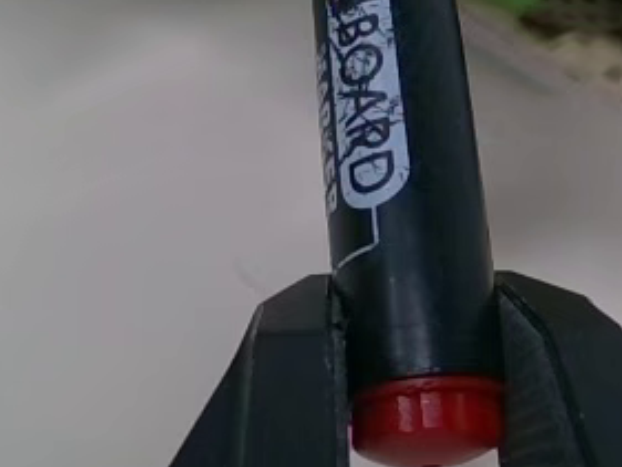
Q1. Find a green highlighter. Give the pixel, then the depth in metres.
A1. can't see any green highlighter

Q2. Point to a red marker, then give the depth in metres.
A2. x=375, y=54, 0.102 m

